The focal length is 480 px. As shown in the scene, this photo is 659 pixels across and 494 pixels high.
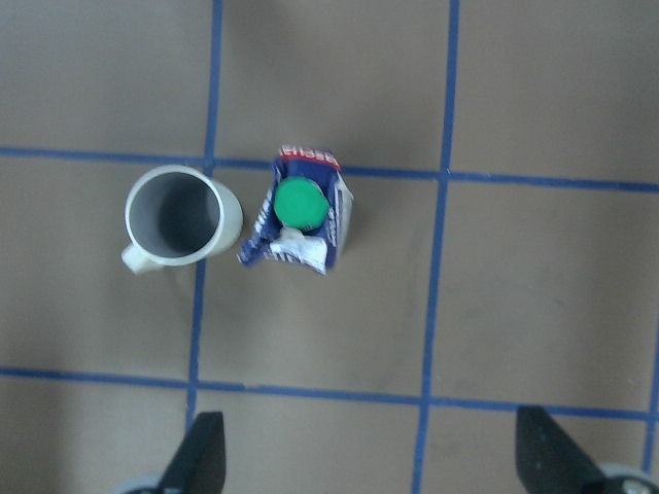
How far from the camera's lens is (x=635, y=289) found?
488 millimetres

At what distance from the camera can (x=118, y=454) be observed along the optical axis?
1.683ft

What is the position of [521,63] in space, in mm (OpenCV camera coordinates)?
(190, -184, 479)

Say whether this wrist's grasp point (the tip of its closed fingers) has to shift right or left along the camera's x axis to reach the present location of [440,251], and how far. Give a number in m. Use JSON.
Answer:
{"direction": "right", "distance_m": 0.100}

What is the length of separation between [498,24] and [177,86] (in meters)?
0.330

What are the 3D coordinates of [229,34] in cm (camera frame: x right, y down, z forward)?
(-10.4, -21.6, 48.6)

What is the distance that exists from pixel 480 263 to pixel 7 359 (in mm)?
511

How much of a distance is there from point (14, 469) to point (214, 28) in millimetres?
519

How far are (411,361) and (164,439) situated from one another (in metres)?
0.276

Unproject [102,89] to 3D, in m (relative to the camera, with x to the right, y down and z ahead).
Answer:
(-0.236, -0.163, 0.492)

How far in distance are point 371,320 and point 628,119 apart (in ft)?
1.079

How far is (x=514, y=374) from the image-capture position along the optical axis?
0.496 metres

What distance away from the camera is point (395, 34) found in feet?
1.578

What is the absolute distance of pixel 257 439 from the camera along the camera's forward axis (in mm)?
508

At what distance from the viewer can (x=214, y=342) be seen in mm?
503

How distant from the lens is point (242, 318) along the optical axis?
1.645 feet

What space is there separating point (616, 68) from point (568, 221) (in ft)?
0.524

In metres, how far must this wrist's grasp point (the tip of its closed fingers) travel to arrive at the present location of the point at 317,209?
0.162

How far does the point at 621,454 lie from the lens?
1.632 ft

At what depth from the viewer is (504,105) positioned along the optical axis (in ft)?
1.581

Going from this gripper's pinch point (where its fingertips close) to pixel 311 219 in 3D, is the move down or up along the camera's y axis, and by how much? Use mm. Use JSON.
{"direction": "up", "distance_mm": 75}

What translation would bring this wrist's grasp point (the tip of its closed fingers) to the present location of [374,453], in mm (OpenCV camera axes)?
(33, 160, 345)
